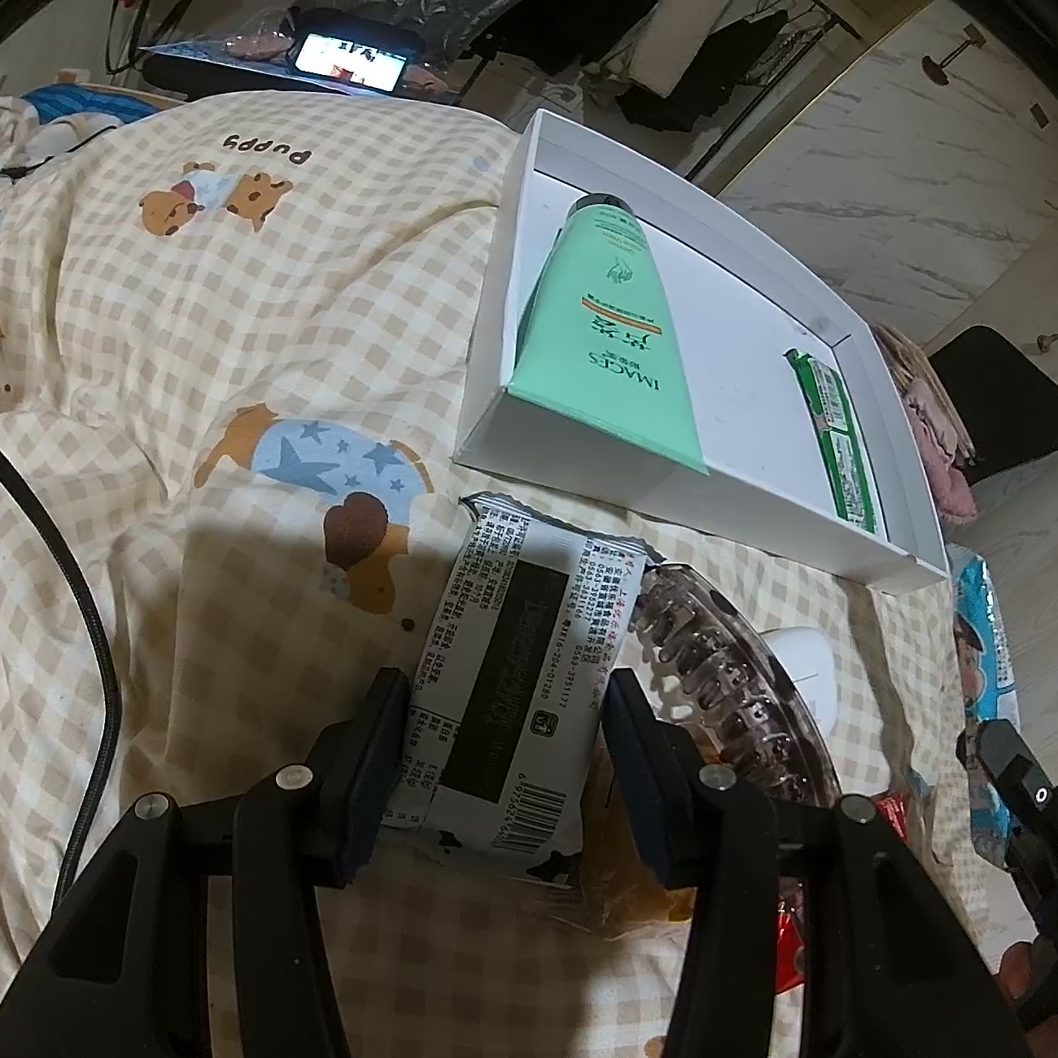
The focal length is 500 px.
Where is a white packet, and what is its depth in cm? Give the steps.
Location: (527, 630)
Opposite edges: (418, 666), (599, 708)
Span in pixels = √((599 - 418)² + (708 - 666)²) = 186 px
Real span ≈ 4.4 cm
Distance = focal length · real span / span in pixels = 500 · 4.4 / 186 = 11.8 cm
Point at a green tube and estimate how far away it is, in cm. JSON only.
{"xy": [600, 361], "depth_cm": 11.7}
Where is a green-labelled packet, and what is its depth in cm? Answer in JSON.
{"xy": [822, 383], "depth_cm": 22.5}
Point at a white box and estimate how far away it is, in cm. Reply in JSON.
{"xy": [745, 303], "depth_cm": 24.1}
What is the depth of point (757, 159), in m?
0.75
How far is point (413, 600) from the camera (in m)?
0.12
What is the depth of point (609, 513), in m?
0.16
